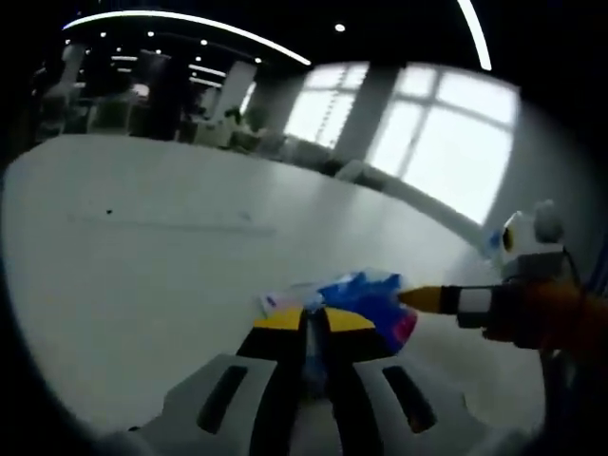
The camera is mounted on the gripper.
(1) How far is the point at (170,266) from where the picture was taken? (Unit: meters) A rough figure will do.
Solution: The point at (170,266) appears at a camera distance of 0.14m.
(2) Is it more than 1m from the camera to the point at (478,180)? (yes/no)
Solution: Yes
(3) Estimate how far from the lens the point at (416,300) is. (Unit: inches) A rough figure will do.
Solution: The point at (416,300) appears at a camera distance of 6in.
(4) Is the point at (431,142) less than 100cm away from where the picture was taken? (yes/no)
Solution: No
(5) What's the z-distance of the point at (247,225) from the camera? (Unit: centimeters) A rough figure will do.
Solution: Measured from the camera, the point at (247,225) is 26cm away.
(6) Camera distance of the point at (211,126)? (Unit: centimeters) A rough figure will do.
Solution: The distance from the camera to the point at (211,126) is 225cm.
